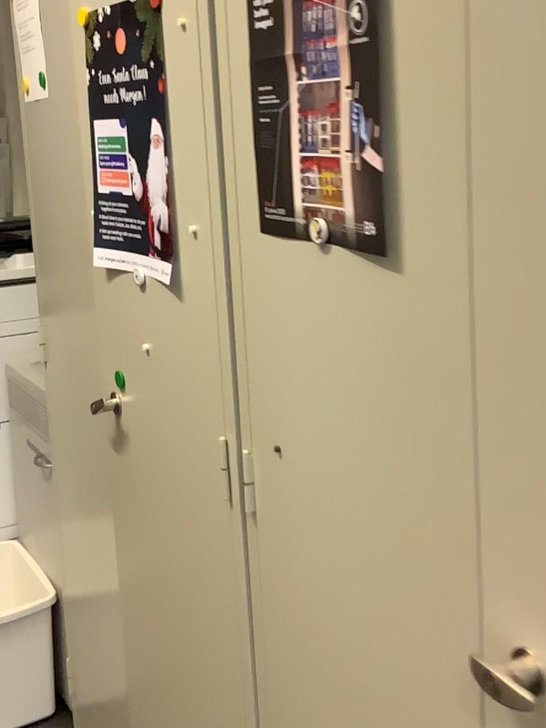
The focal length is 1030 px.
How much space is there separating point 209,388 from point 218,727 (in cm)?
55

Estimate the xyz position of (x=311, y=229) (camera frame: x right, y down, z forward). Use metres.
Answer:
(0.04, -0.15, 1.12)

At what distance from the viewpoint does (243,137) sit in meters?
1.23

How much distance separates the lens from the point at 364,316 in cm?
108

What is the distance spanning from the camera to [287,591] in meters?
1.35

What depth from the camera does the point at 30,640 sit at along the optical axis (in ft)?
8.14

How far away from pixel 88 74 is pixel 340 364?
792 millimetres

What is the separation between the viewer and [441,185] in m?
0.92

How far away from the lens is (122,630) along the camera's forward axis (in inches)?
78.3

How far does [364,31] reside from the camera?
3.26 feet

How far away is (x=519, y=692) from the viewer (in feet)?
3.12

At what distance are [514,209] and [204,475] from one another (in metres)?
0.80

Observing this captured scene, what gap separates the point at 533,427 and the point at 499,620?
0.66ft

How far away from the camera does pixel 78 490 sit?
2.07 m

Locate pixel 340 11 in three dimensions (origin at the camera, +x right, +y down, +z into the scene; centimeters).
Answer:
(7, -36, 102)

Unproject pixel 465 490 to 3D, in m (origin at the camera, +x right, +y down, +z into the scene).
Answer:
(0.18, 0.11, 0.97)
